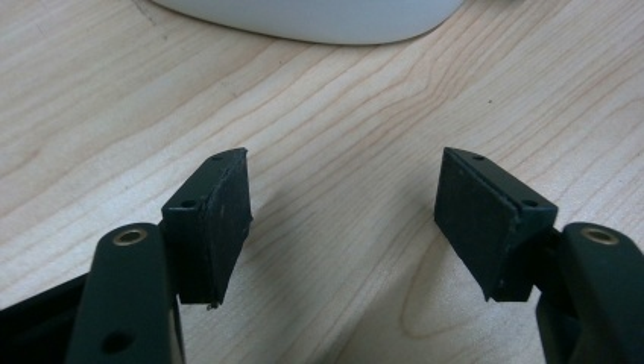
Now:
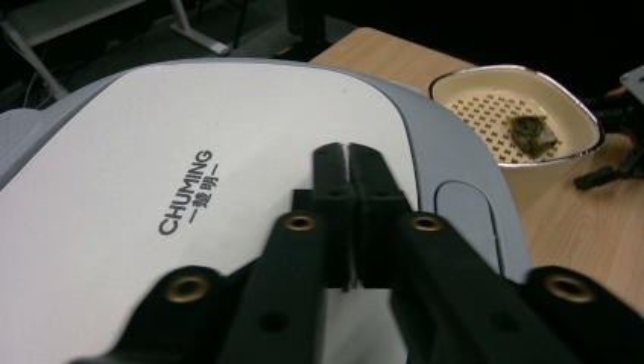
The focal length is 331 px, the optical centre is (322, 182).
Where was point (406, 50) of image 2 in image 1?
out of view
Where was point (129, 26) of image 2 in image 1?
out of view
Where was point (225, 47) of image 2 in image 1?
out of view
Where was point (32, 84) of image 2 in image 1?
out of view
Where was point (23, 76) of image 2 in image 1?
out of view
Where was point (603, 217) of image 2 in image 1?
out of view
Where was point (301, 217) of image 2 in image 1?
on the gripper
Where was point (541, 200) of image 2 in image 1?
out of view
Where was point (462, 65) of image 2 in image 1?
out of view
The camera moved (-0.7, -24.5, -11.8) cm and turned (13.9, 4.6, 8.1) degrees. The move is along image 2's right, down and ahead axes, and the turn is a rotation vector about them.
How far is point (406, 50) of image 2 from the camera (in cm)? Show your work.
Same point in image 1: out of view, so can't triangulate
Depth ~ 62.3 cm
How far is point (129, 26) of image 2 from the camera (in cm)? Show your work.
Same point in image 1: out of view, so can't triangulate
Depth ~ 192.5 cm
